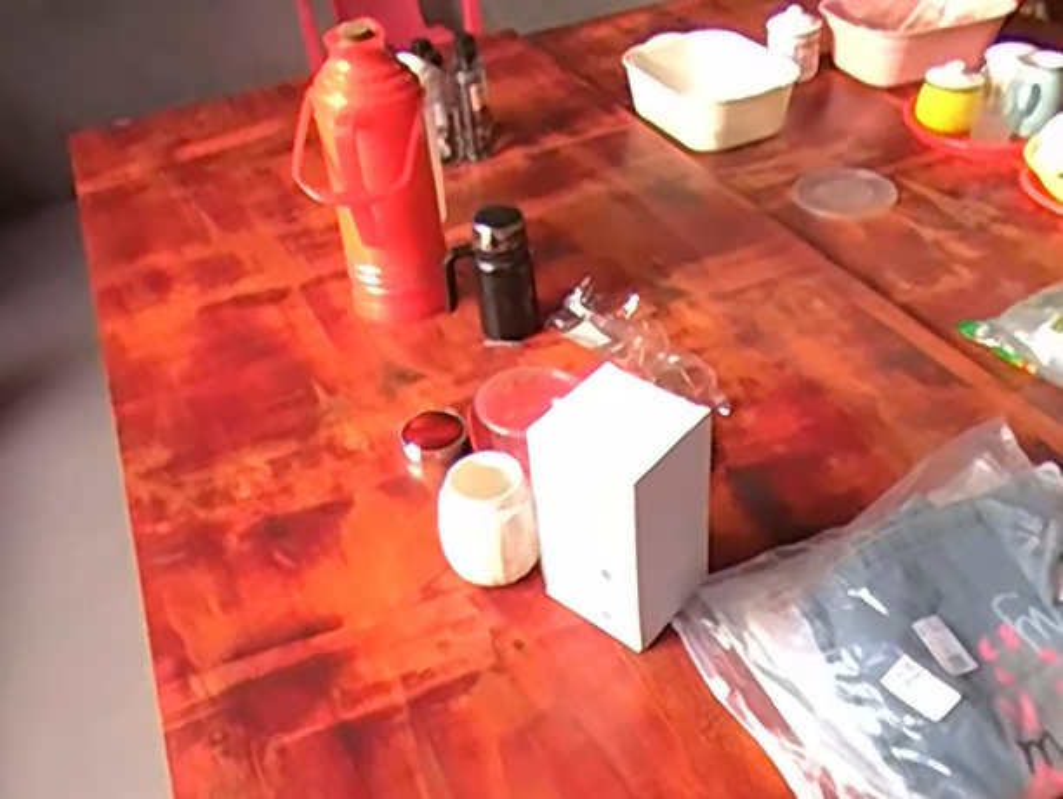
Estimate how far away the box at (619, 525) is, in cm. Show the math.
Endpoints: (621, 368), (613, 637)
True span ≈ 22.4 cm
Span in pixels = √((621 - 613)² + (637 - 368)²) = 269 px
Focal length ≈ 1020 px
Distance = focal length × true span / span in pixels = 1020 × 22.4 / 269 = 84.9 cm
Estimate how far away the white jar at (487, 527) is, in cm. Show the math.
Endpoints: (487, 450), (487, 587)
True span ≈ 12.5 cm
Span in pixels = 587 - 450 = 137 px
Distance = focal length × true span / span in pixels = 1020 × 12.5 / 137 = 93.1 cm
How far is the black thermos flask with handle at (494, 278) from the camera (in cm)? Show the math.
Endpoints: (485, 206), (504, 342)
True span ≈ 16.6 cm
Span in pixels = √((504 - 485)² + (342 - 206)²) = 137 px
Distance = focal length × true span / span in pixels = 1020 × 16.6 / 137 = 123.6 cm
